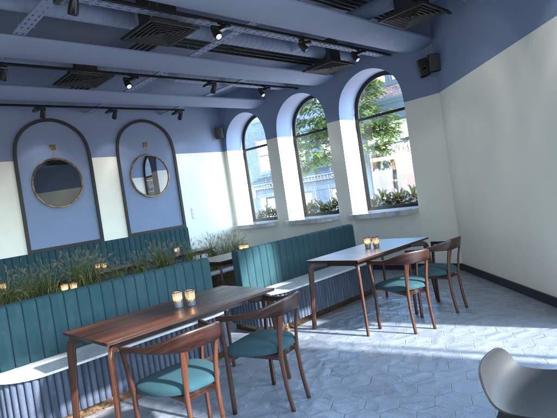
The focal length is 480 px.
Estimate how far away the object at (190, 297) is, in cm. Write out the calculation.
Endpoints: (189, 289), (192, 305)
True span: about 13.0 cm
Span in pixels = sqrt((192 - 189)^2 + (305 - 289)^2) = 16 px
Distance from the camera = focal length * true span / span in pixels = 480 * 13.0 / 16 = 390.0 cm
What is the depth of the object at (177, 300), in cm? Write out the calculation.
Endpoints: (176, 290), (179, 307)
True span: about 13.3 cm
Span in pixels = sqrt((179 - 176)^2 + (307 - 290)^2) = 17 px
Distance from the camera = focal length * true span / span in pixels = 480 * 13.3 / 17 = 375.5 cm
